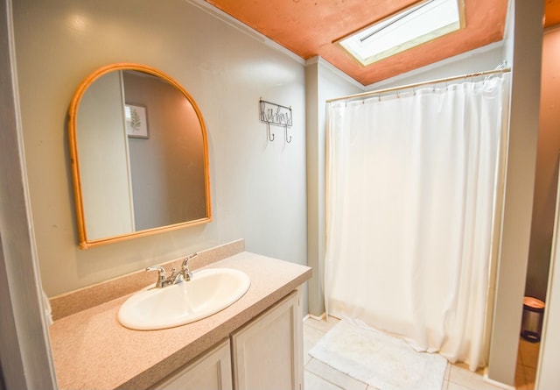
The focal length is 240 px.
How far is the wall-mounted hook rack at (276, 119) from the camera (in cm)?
181.3
